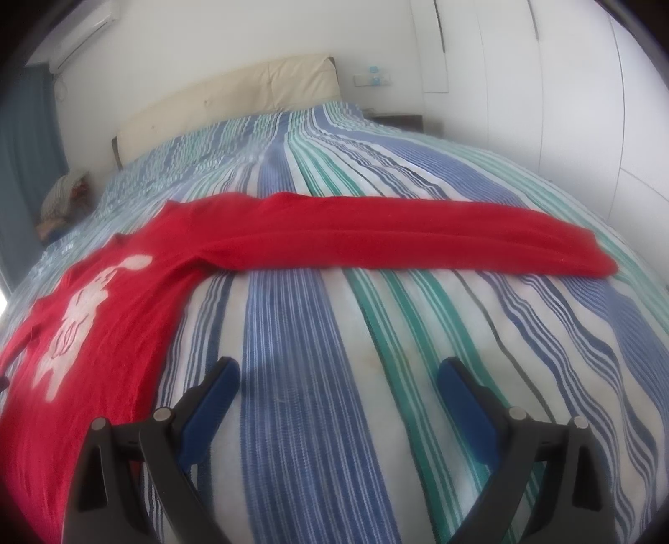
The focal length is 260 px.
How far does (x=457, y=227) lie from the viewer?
17.5 centimetres

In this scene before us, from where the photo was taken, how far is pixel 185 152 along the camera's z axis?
112.9 cm

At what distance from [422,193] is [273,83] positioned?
1.583 m

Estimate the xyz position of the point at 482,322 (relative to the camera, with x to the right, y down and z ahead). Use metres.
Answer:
(0.076, 0.016, 0.117)

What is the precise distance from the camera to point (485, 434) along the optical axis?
6.1 centimetres

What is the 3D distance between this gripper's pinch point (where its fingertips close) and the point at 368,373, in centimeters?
2.5

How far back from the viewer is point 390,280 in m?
0.153

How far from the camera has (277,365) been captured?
118 mm

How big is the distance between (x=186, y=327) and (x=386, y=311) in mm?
124

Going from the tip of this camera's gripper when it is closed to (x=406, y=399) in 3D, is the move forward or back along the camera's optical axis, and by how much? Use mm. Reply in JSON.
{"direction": "back", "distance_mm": 33}

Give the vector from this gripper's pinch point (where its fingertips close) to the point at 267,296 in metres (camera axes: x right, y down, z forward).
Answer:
(-0.043, -0.032, 0.028)

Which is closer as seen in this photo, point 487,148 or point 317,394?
point 317,394

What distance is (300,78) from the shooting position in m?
1.183

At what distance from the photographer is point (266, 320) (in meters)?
0.142

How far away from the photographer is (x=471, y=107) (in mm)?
1028

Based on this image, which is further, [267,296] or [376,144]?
[376,144]

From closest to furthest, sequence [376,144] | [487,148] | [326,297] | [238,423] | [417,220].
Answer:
1. [238,423]
2. [326,297]
3. [417,220]
4. [376,144]
5. [487,148]

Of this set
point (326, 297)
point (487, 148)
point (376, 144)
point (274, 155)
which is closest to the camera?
point (326, 297)

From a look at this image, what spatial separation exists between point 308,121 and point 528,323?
131.9 cm

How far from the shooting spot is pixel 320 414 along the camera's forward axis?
0.096 metres

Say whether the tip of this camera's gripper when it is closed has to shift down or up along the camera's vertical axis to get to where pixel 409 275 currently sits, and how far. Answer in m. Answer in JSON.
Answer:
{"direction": "up", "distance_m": 0.045}

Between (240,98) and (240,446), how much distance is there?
1749 mm

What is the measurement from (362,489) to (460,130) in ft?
5.715

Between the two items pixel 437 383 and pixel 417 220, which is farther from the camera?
pixel 417 220

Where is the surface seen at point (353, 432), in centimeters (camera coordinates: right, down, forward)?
(0.7, 5.5, 8.9)

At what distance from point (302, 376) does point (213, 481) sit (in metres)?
0.064

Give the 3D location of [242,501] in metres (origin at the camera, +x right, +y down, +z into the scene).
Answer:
(-0.035, 0.080, 0.069)
